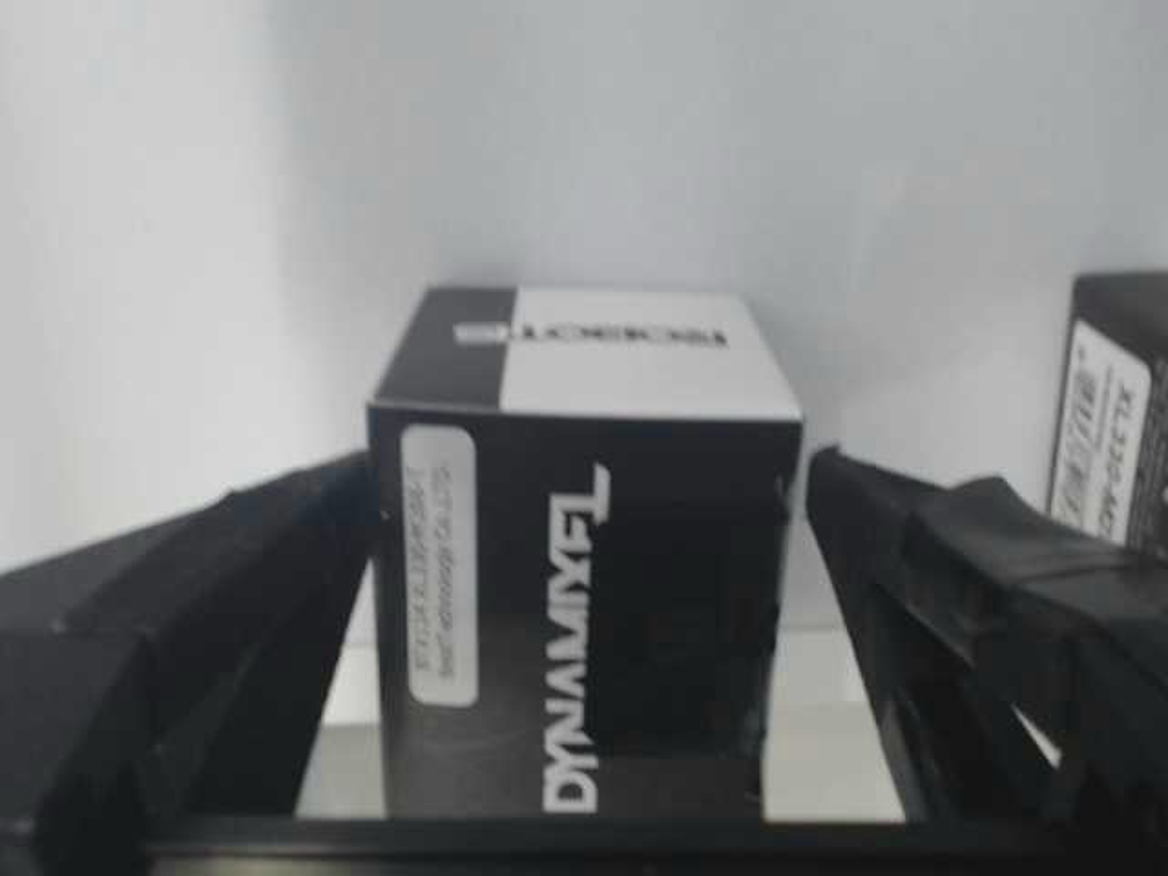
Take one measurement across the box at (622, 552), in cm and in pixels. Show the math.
Physical size ~ 4.6 cm
Edges: (380, 552), (780, 552)
Size in pixels = 780 - 380 = 400 px
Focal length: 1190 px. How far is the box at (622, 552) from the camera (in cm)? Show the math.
Distance = focal length * physical size / size in pixels = 1190 * 4.6 / 400 = 13.7 cm
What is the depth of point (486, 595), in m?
0.14
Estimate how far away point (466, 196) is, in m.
0.18
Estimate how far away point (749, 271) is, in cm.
18.1
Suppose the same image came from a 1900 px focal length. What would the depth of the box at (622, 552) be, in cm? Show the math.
Distance = focal length * physical size / size in pixels = 1900 * 4.6 / 400 = 21.9 cm
